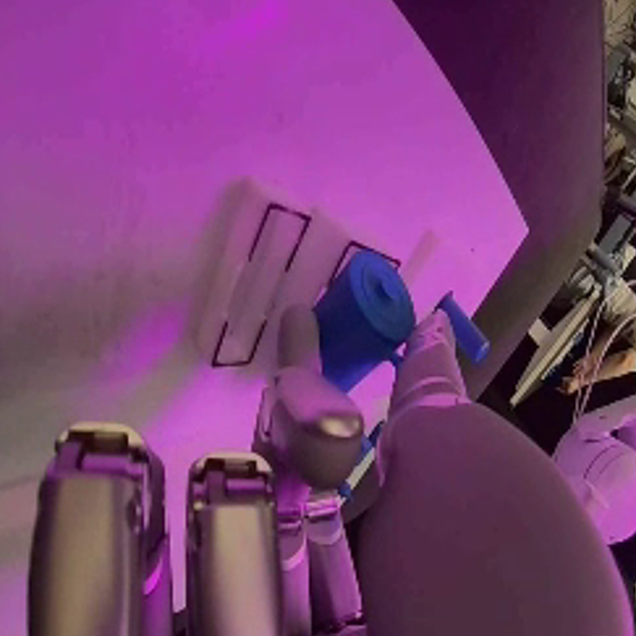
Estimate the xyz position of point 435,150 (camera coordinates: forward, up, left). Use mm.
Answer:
(163, 68, -55)

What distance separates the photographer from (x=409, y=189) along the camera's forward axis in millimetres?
167

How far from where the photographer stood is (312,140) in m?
0.121

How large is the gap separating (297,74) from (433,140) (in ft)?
0.262

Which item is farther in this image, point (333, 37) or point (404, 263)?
point (404, 263)

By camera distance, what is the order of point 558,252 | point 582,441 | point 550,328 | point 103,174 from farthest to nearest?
point 550,328
point 558,252
point 582,441
point 103,174

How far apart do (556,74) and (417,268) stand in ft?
0.482

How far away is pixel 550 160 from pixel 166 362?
30.2 cm

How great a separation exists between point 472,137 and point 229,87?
13.4 cm

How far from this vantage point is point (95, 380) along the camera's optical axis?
0.112m

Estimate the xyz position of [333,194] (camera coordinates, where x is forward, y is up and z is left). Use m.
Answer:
(0.140, 0.040, -0.006)

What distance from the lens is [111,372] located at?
0.116 metres

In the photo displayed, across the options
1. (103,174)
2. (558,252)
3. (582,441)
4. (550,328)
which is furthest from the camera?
(550,328)

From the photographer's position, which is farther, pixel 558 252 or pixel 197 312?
pixel 558 252

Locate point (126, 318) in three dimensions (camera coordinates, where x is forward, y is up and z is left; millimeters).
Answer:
(110, 3, 64)

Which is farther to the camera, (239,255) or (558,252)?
(558,252)

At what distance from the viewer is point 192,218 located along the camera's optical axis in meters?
0.109

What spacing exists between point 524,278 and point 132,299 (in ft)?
1.373

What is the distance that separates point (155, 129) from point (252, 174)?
0.113ft

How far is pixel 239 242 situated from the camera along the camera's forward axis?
0.393ft

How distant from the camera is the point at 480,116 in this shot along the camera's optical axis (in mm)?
168

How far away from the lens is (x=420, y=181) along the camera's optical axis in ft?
0.551

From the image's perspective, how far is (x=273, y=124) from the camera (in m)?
0.110
